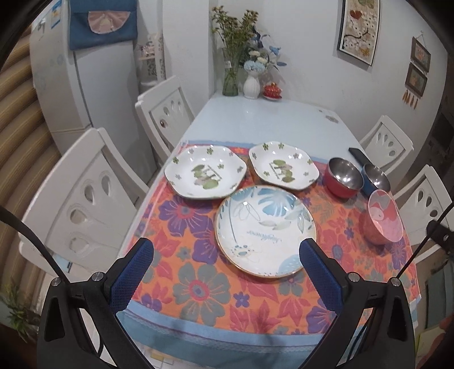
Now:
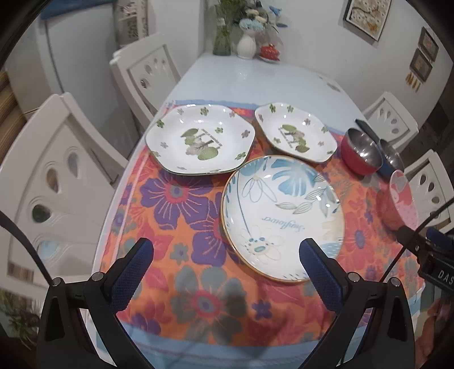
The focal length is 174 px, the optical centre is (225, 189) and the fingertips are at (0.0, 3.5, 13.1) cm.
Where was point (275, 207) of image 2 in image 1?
[258, 224]
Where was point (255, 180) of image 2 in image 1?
[244, 204]
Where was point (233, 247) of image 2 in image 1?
[222, 251]
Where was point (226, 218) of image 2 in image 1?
[219, 231]
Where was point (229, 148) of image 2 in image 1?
[226, 180]
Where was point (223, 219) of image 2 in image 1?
[216, 231]
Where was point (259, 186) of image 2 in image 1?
[247, 208]
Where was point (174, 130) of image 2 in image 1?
[186, 165]
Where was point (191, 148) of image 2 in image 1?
[198, 180]
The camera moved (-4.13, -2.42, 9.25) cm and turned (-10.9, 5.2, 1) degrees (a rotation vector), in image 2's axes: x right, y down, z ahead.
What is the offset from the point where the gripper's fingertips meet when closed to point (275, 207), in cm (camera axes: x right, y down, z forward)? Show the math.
Same point in image 1: (258, 224)
Lens distortion: small
Corrected for the turn = (258, 224) rotated by (10.9, -5.2, -1) degrees = (242, 190)
Parallax in x = 242 − 275 = -33 px
Pixels from centre = 242 − 225 = 17 px
Depth = (focal length × move right − pixels from centre × move ahead) ÷ parallax = (174 × (-4.13) − 17 × 9.25) ÷ (-33) = (-718.62 − 157.25) ÷ (-33) = -875.87 ÷ (-33) = 26.5 cm
Right of the camera ≈ 8.0 cm
Down from the camera ≈ 2.8 cm
Offset = (right, down, depth) − fingertips = (8.0, 2.8, 26.5) − (0.0, 3.5, 13.1) = (8.0, -0.7, 13.4) cm
Is that point where the fingertips would close? no
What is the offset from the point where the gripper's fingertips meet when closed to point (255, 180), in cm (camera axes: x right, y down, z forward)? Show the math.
Same point in image 1: (244, 204)
Lens distortion: small
Corrected for the turn = (244, 204) rotated by (10.9, -5.2, -1) degrees = (228, 171)
Parallax in x = 228 − 255 = -27 px
Pixels from centre = 228 − 225 = 3 px
Depth = (focal length × move right − pixels from centre × move ahead) ÷ parallax = (174 × (-4.13) − 3 × 9.25) ÷ (-27) = (-718.62 − 27.75) ÷ (-27) = -746.37 ÷ (-27) = 27.6 cm
Right of the camera = (x − centre x) × depth ÷ focal length = (255 − 225) × 27.6 ÷ 174 = 4.8 cm
Down from the camera = (y − centre y) × depth ÷ focal length = (180 − 189) × 27.6 ÷ 174 = -1.4 cm
Offset = (right, down, depth) − fingertips = (4.8, -1.4, 27.6) − (0.0, 3.5, 13.1) = (4.8, -4.9, 14.5) cm
Is that point where the fingertips would close? no
